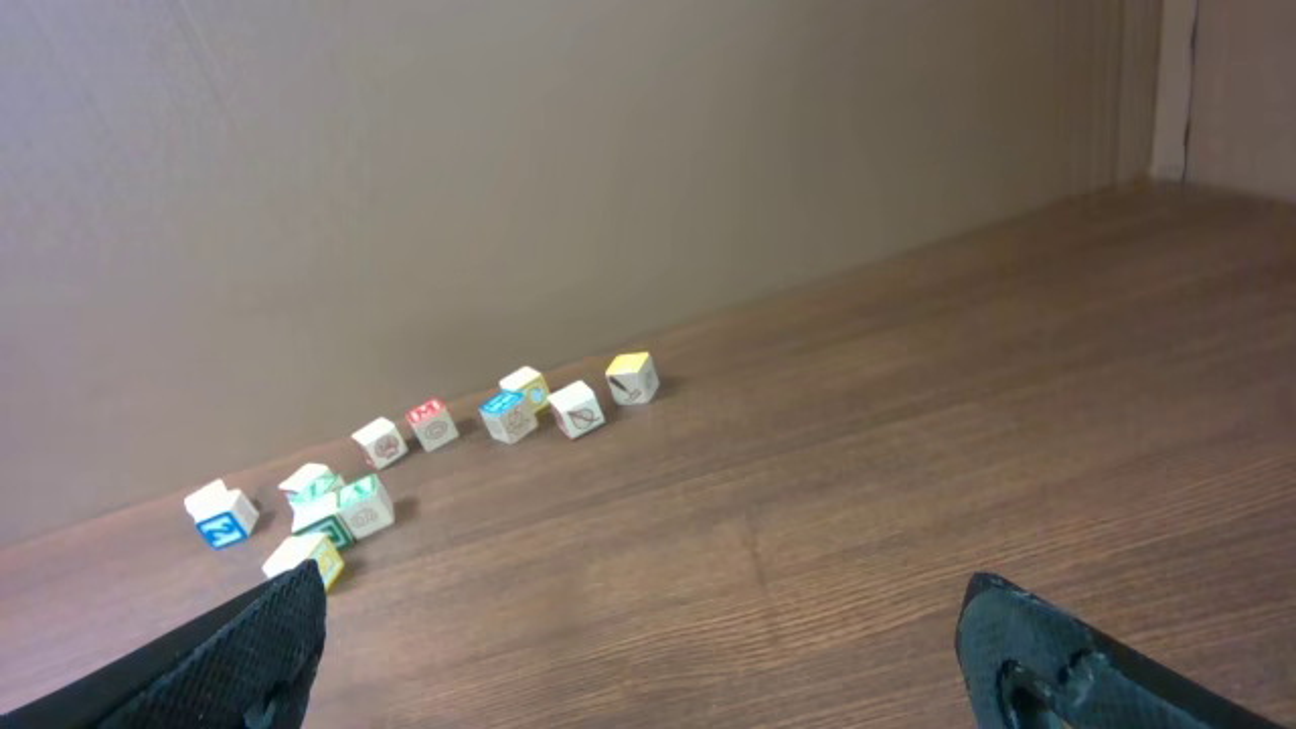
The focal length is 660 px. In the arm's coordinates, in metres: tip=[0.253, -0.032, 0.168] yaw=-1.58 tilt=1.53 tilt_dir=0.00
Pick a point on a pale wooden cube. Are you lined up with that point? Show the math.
Pale wooden cube: pixel (578, 414)
Going straight down, the gripper lands: below the image
Gap right in the image ≈ -0.101 m
Gap up in the image ≈ 0.365 m
Image right, in the arm's axes = (cos(yaw), sin(yaw)) = (cos(-1.58), sin(-1.58)) = (-0.009, -1.000)
Image up, in the arm's axes = (-sin(yaw), cos(yaw)) = (1.000, -0.009)
Move = gap right × image right + gap up × image up = -0.101 × (-0.009, -1.000) + 0.365 × (1.000, -0.009) = (0.366, 0.098) m
Goal = tip + move = (0.253, -0.032) + (0.366, 0.098) = (0.619, 0.066) m
Distance to move = √(0.366² + 0.098²) = 0.379 m
Lined up (within 0.02 m)? 0.379 ≥ 0.02, so no
